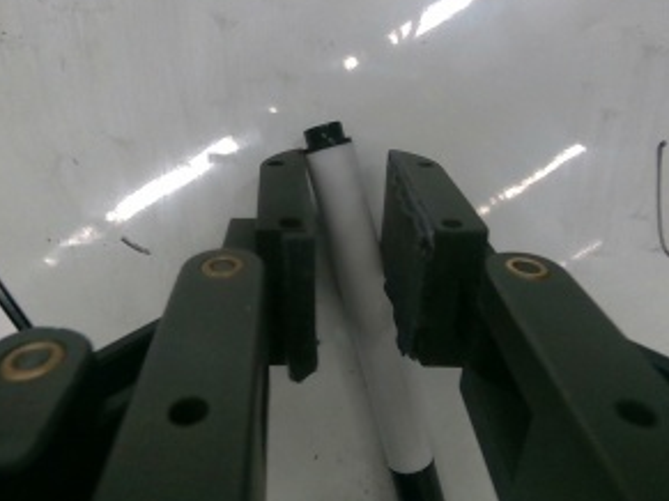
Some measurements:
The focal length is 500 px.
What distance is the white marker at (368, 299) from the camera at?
4.0 inches

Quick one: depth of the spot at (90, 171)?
4.0 inches

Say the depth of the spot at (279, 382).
4.4 inches

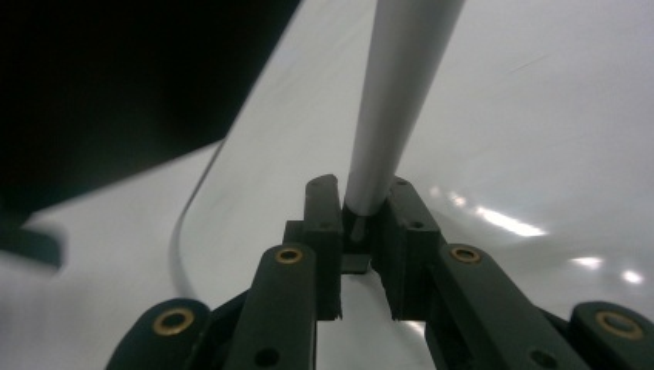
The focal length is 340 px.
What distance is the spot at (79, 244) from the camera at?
12.3 inches

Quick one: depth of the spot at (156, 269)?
10.5 inches

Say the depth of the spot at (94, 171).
14.9 inches

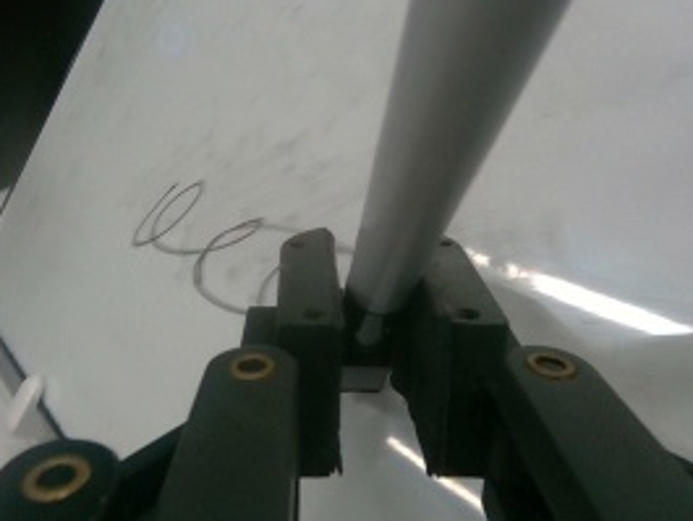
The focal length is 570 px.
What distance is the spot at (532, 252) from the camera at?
4.4 inches

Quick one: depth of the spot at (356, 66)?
6.1 inches

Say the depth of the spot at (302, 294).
3.3 inches

